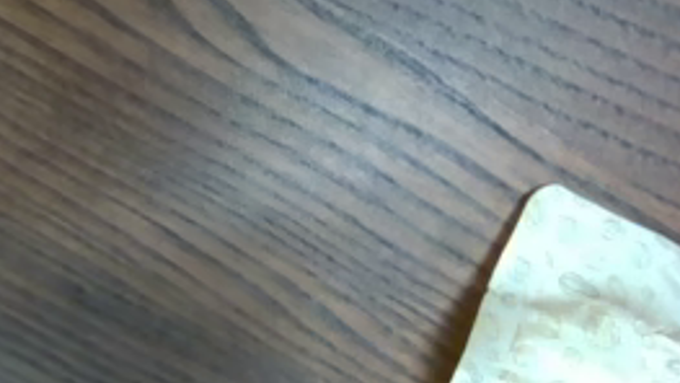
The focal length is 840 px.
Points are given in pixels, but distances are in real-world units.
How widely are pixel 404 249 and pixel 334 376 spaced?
0.03 meters

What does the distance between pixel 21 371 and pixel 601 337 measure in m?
0.13

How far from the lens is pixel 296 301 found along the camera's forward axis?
0.19 meters

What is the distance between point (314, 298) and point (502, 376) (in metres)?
0.04

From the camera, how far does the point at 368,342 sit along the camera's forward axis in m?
0.20

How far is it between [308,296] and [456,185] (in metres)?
0.04

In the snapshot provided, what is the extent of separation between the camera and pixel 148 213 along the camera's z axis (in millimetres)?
182

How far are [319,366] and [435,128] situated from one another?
5.9 cm

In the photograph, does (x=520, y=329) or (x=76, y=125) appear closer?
(x=76, y=125)

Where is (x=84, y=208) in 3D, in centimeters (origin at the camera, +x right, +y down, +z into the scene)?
(-5.6, 0.3, 17.8)

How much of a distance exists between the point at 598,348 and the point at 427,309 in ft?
0.12

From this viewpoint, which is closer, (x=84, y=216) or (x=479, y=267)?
(x=84, y=216)

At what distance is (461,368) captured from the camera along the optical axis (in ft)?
0.64

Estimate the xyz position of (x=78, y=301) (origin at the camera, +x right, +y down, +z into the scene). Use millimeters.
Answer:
(-58, 24, 180)

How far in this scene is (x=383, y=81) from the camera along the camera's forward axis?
0.19m

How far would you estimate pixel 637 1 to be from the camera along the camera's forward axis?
0.20 metres

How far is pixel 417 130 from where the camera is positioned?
0.637 ft

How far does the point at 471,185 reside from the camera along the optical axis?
0.20m

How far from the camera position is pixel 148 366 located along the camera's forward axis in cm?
18.5

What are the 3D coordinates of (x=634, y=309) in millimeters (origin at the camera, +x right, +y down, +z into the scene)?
(63, 27, 201)

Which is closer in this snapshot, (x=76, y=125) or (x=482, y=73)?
(x=76, y=125)
